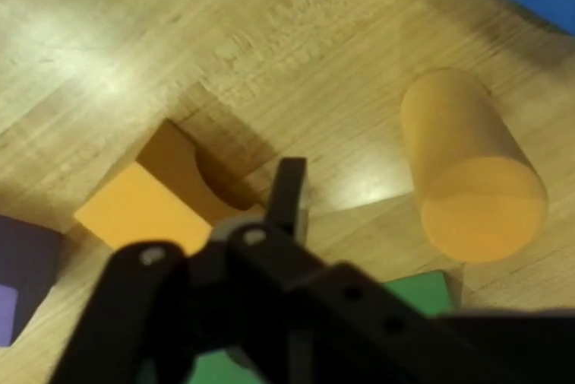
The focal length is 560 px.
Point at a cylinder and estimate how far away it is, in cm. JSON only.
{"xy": [480, 192], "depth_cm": 16.2}
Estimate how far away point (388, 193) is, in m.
0.25
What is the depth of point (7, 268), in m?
0.24
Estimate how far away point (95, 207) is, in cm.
21.1
